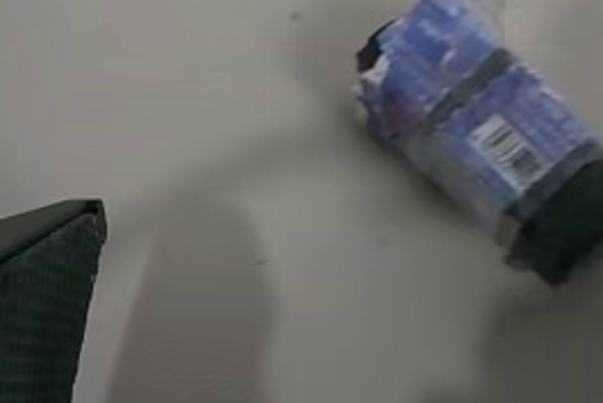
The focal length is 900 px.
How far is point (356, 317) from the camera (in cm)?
11.4
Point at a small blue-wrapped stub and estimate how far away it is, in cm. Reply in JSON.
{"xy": [447, 99], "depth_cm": 10.6}
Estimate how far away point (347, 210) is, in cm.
11.9
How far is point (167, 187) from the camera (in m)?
0.122
